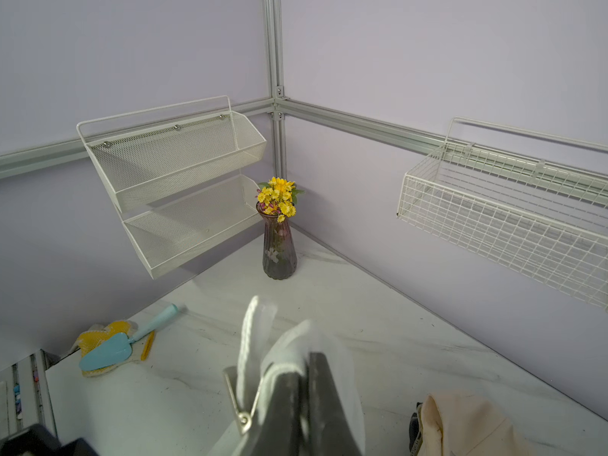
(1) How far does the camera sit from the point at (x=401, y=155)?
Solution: Its depth is about 56.4 cm.
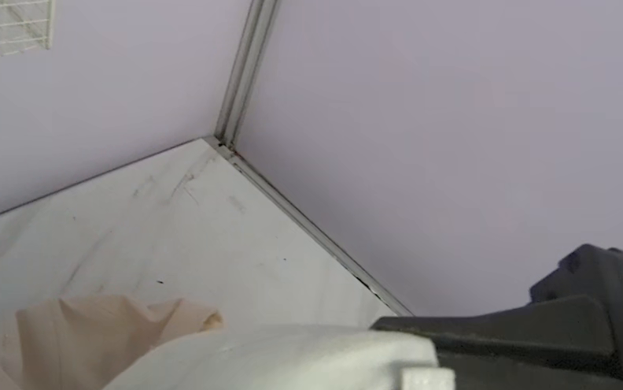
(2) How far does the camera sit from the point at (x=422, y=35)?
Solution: Its depth is about 67.6 cm.
